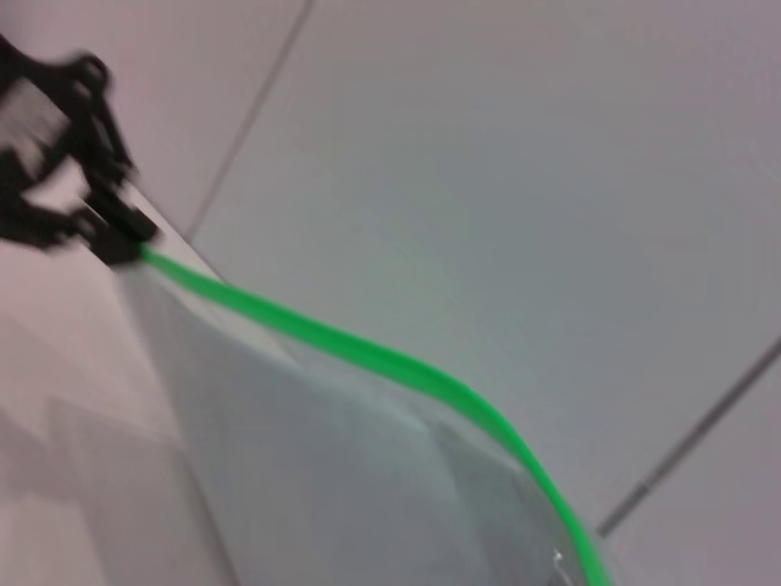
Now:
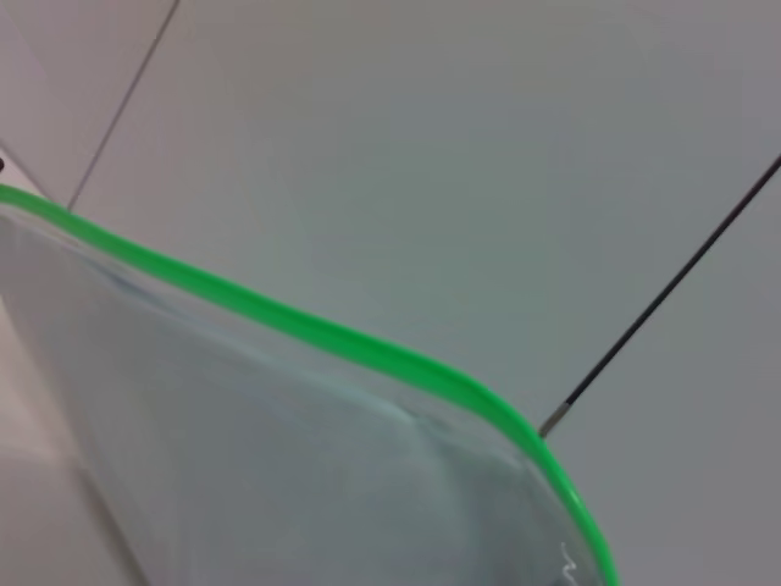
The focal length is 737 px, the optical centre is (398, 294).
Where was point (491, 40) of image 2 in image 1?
[617, 59]
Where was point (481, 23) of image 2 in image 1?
[606, 42]
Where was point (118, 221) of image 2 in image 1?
[242, 246]
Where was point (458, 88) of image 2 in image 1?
[581, 109]
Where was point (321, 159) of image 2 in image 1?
[439, 183]
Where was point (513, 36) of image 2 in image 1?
[640, 54]
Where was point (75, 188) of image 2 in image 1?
[201, 215]
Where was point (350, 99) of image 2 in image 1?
[469, 123]
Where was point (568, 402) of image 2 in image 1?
[704, 432]
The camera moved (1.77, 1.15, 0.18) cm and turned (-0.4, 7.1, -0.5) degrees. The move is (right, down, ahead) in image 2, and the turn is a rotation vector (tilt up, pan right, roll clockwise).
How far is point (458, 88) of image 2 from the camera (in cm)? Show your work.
Same point in image 1: (581, 109)
Lens distortion: small
Without the rotation = (581, 109) rotated by (0.4, -7.1, 0.5) degrees = (488, 109)
Parallax in x = 488 − 458 = 30 px
Pixels from centre = 488 − 398 = 90 px
Depth = (focal length × move right − pixels from centre × move ahead) / parallax = (737 × 1.77 − 90 × 0.18) / 30 = (1304.49 − 16.2) / 30 = 1288.29 / 30 = 42.9 cm
